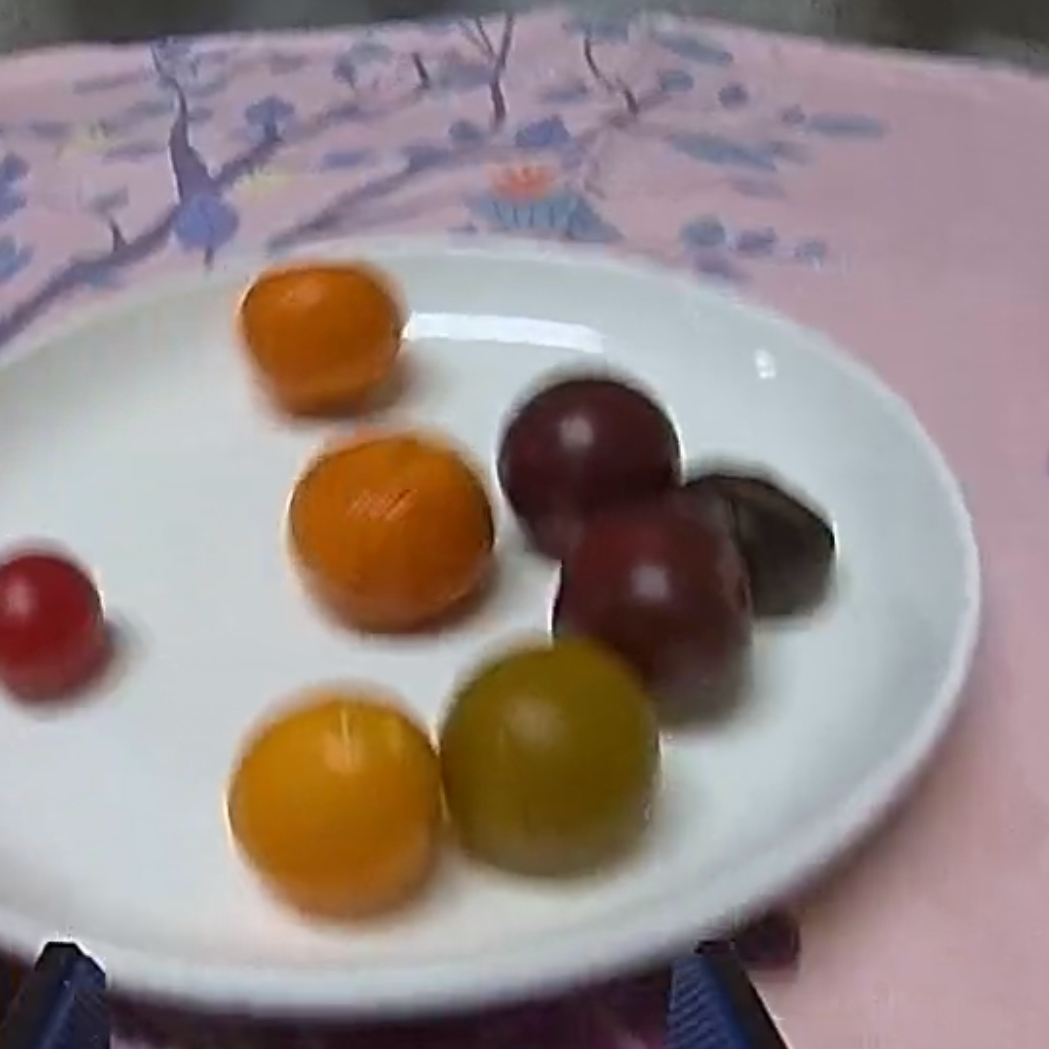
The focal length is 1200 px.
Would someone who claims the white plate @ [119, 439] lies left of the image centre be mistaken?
no
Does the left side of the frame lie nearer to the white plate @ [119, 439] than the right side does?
yes
